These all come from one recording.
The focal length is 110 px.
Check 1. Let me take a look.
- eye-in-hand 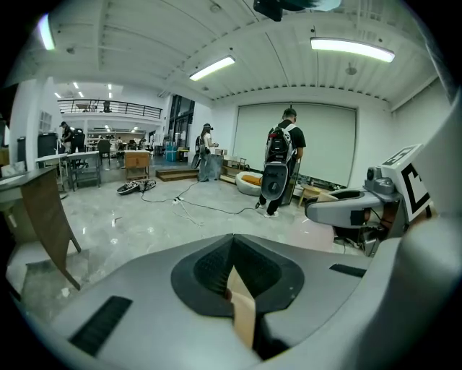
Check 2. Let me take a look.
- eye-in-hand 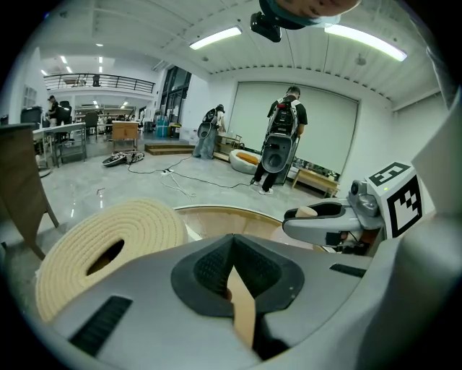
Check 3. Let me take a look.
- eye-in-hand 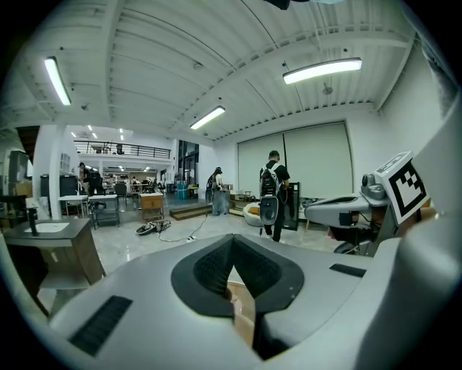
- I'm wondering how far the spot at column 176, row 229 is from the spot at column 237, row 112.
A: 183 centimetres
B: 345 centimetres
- B
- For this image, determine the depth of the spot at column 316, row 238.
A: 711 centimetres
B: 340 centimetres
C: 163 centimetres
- C
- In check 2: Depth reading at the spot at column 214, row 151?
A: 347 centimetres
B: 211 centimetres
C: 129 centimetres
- A
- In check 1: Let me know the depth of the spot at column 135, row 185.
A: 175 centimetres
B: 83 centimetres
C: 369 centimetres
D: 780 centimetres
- A
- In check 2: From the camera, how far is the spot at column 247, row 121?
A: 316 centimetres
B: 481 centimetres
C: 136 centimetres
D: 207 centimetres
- A
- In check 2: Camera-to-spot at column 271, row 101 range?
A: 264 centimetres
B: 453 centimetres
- A
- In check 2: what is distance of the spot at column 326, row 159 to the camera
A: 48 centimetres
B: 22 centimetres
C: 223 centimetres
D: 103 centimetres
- C
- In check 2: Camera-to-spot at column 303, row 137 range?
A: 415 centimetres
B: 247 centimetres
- B
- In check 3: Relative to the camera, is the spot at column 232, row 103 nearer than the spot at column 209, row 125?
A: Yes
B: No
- A
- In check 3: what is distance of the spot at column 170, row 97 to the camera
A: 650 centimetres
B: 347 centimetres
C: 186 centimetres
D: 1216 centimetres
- C
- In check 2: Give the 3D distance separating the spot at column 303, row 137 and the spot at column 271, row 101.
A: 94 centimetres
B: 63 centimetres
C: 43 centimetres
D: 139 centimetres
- D
